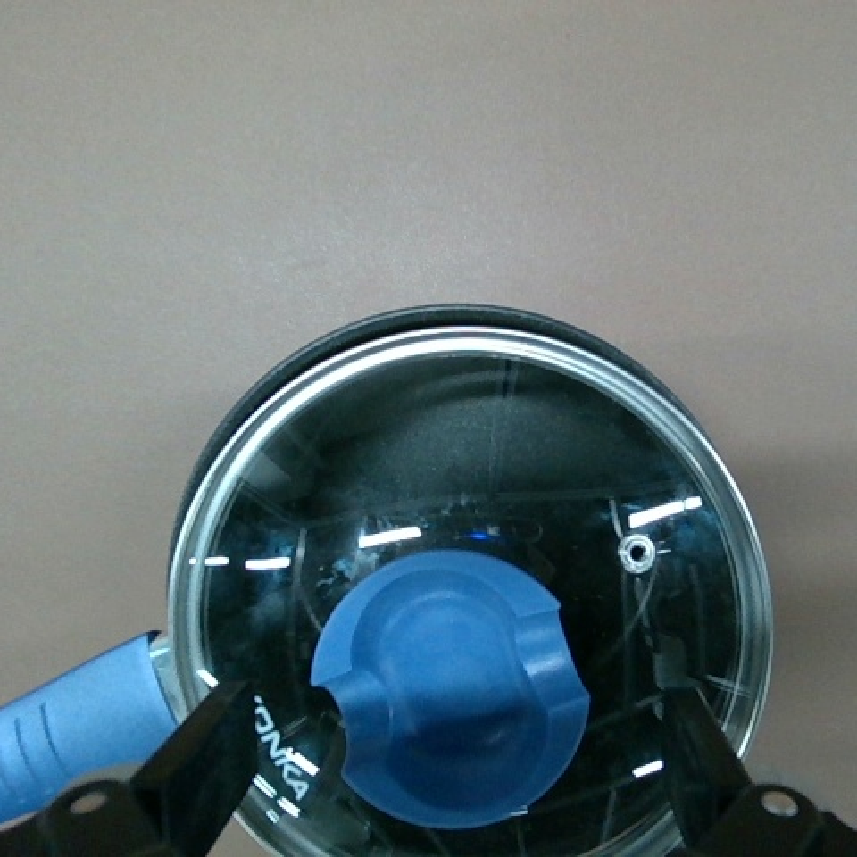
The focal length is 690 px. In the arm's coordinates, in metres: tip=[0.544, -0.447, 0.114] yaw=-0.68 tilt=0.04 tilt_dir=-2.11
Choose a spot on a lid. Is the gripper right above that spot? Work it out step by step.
Lid: at (450, 477)
Spot straight below the gripper: (462, 697)
Offset right in the picture ~ -0.004 m
Offset up in the picture ~ 0.045 m
Picture right, in the arm's axes = (cos(yaw), sin(yaw)) = (cos(-0.68), sin(-0.68)) = (0.778, -0.629)
Picture up, in the arm's axes = (-sin(yaw), cos(yaw)) = (0.629, 0.778)
Move = offset right * picture right + offset up * picture up = -0.004 * (0.778, -0.629) + 0.045 * (0.629, 0.778) = (0.025, 0.038) m
Target = tip + move = (0.544, -0.447) + (0.025, 0.038) = (0.569, -0.409) m
Length of the move = sqrt(0.025**2 + 0.038**2) = 0.045 m
Lined up (within 0.02 m)? 0.045 >= 0.02, so no
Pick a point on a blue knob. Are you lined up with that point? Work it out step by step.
Blue knob: at (441, 659)
Spot straight below the gripper: (462, 697)
Offset right in the picture ~ -0.004 m
Offset up in the picture ~ 0.012 m
Picture right, in the arm's axes = (cos(yaw), sin(yaw)) = (cos(-0.68), sin(-0.68)) = (0.778, -0.629)
Picture up, in the arm's axes = (-sin(yaw), cos(yaw)) = (0.629, 0.778)
Move = offset right * picture right + offset up * picture up = -0.004 * (0.778, -0.629) + 0.012 * (0.629, 0.778) = (0.004, 0.012) m
Target = tip + move = (0.544, -0.447) + (0.004, 0.012) = (0.548, -0.435) m
Length of the move = sqrt(0.004**2 + 0.012**2) = 0.013 m
Lined up (within 0.02 m)? 0.013 < 0.02, so yes
